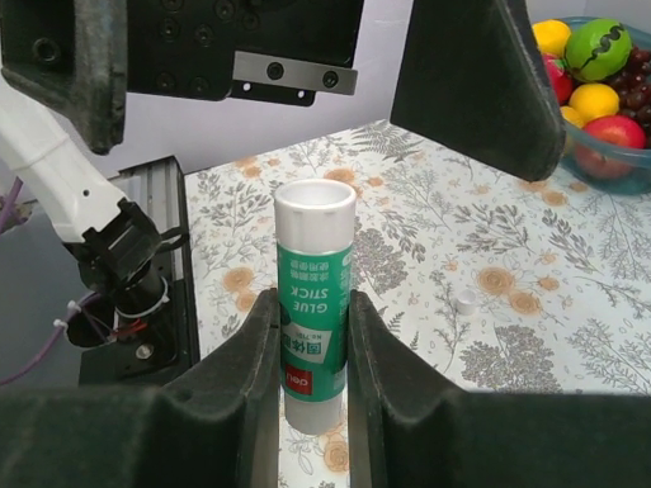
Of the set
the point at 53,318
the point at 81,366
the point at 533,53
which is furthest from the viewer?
the point at 53,318

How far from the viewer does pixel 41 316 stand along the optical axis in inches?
24.70

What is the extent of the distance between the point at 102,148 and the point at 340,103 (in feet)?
2.594

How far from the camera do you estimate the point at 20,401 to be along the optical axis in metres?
0.034

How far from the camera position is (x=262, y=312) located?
0.400 feet

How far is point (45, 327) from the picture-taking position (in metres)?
0.614

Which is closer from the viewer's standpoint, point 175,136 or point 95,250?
point 95,250

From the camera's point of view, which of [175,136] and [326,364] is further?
[175,136]

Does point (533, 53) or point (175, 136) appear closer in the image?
point (533, 53)

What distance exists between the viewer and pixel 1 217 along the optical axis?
468 millimetres

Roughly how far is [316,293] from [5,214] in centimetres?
45.9

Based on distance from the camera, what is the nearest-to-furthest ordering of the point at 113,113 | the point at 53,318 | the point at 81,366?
the point at 113,113 < the point at 81,366 < the point at 53,318

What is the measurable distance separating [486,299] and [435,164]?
25.1 centimetres

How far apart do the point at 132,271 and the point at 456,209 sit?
397mm

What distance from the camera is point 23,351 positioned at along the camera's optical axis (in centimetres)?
59.1

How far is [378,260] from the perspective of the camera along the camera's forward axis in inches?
23.75

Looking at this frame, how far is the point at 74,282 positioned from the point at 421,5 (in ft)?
2.106

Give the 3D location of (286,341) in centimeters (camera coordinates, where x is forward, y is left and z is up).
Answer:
(10.4, 0.8, -2.0)

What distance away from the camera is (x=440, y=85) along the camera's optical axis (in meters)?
0.143

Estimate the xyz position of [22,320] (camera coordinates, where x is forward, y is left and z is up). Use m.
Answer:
(0.629, 0.386, -0.097)

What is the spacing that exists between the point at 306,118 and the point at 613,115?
455 mm

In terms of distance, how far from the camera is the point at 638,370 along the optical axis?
45.7 cm

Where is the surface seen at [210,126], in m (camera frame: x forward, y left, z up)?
(0.808, 0.188, 0.192)
